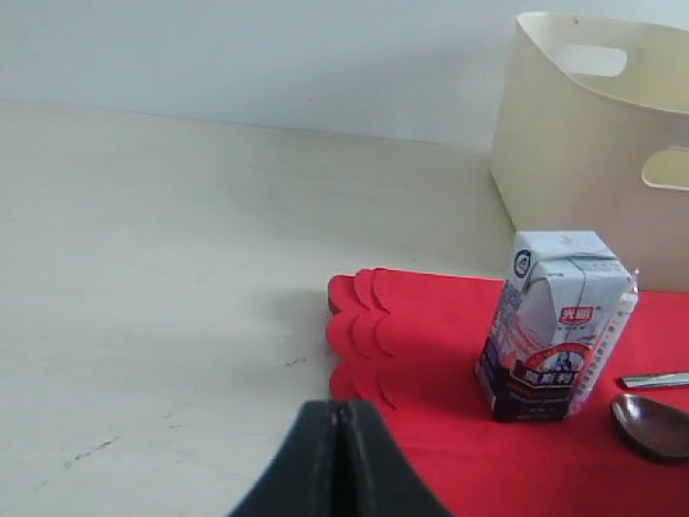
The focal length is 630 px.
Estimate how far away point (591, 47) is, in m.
0.611
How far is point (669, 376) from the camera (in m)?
0.396
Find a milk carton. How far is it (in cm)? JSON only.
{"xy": [567, 284], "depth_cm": 29.1}
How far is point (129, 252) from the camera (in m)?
0.467
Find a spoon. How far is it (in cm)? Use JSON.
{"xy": [665, 431], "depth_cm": 35.0}
